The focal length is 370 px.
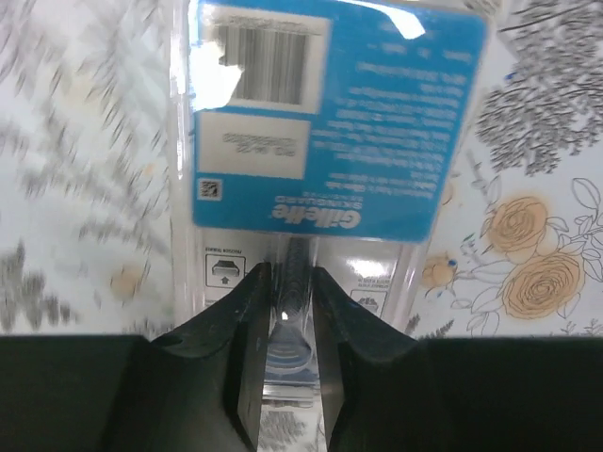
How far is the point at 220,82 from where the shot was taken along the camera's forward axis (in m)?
0.11

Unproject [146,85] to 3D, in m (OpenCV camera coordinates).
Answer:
(-0.048, -0.047, 0.119)

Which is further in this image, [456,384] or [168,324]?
[168,324]

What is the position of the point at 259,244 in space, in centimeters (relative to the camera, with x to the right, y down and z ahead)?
(-1.3, 0.6, 14.4)

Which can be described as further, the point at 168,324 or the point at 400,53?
the point at 168,324

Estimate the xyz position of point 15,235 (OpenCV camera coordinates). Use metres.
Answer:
(-0.106, 0.002, 0.139)

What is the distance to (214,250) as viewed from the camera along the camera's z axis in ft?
0.48

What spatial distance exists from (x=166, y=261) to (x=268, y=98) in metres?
0.08

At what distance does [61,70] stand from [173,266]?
0.08 metres

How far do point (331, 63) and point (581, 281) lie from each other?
0.538ft

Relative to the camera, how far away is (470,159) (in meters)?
0.14

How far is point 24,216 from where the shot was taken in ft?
0.45

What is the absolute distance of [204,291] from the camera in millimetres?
155

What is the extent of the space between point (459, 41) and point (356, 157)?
4.8 centimetres

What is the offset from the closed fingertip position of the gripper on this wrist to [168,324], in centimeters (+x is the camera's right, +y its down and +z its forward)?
(-5.5, 2.5, 1.6)

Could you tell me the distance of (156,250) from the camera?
147 mm

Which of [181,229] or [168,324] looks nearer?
[181,229]

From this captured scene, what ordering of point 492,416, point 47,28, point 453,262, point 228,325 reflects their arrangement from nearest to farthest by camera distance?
1. point 492,416
2. point 228,325
3. point 47,28
4. point 453,262

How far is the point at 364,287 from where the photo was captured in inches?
6.15

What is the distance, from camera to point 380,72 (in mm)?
113

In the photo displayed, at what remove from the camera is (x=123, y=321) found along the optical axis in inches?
6.38

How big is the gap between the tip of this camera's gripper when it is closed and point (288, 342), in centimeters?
3.3

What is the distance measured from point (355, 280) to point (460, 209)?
0.05 meters

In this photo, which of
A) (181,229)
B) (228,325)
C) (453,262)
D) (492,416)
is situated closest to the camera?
(492,416)

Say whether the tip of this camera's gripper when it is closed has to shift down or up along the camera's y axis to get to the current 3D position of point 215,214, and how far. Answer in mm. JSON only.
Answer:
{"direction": "up", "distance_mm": 24}

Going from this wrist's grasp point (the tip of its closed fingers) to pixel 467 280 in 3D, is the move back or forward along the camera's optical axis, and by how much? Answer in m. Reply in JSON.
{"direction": "forward", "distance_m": 0.021}

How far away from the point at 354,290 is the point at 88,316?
4.55 inches
